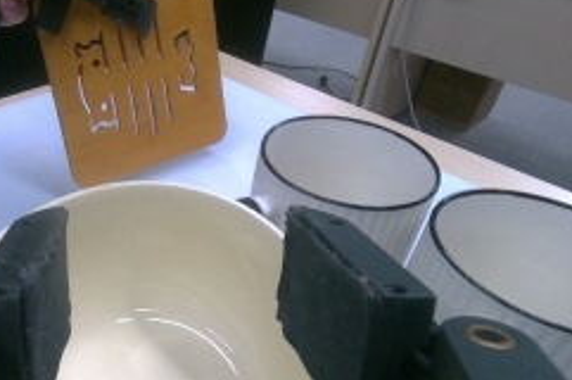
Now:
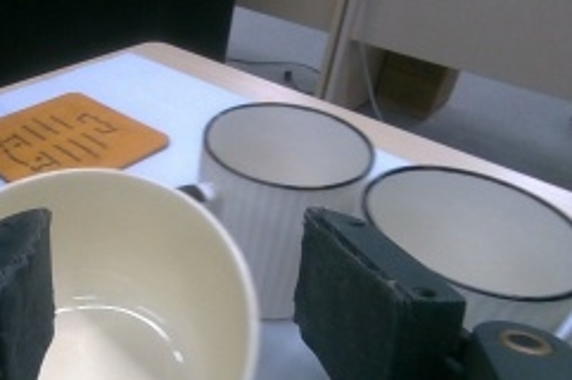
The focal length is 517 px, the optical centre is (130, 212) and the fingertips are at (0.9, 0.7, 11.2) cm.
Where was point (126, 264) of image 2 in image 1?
[188, 280]
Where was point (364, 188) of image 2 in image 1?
[431, 211]
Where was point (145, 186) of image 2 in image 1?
[201, 197]
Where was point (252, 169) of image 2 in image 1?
[314, 186]
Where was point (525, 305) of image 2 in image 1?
out of view
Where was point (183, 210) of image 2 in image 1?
[239, 221]
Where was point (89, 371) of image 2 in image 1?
out of view
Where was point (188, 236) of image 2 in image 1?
[244, 249]
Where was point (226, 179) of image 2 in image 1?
[286, 194]
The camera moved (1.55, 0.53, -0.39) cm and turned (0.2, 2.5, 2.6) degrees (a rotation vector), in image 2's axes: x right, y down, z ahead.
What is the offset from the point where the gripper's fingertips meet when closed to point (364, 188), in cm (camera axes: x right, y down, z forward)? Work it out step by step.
Same point in image 1: (431, 211)
Lens distortion: small
Without the rotation = (431, 211) rotated by (-0.2, -2.5, -2.6) degrees = (401, 200)
Disparity in x = 401 − 364 = 37 px
Pixels from centre = 401 − 130 = 271 px
Depth = (focal length × move right − pixels from centre × move ahead) / disparity = (517 × 1.55 − 271 × (-0.39)) / 37 = (801.35 − (-105.69)) / 37 = 907.04 / 37 = 24.5 cm
Right of the camera = (x − centre x) × depth / focal length = (364 − 130) × 24.5 / 517 = 11.1 cm
Down from the camera = (y − centre y) × depth / focal length = (188 − 212) × 24.5 / 517 = -1.1 cm
From the fingertips = (right, down, depth) − fingertips = (11.1, -1.1, 24.5) − (0.9, 0.7, 11.2) = (10.2, -1.8, 13.3) cm
If I closed now, would that point be between the fingertips? no
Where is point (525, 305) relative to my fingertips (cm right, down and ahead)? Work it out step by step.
Same point in image 1: out of view, so can't triangulate
Depth ≈ 17.7 cm
Right of the camera ≈ 13.7 cm
Down from the camera ≈ 3.2 cm
From the fingertips = (right, down, depth) − fingertips = (13.7, 3.2, 17.7) − (0.9, 0.7, 11.2) = (12.8, 2.5, 6.5) cm
If I closed now, would that point be between the fingertips? no
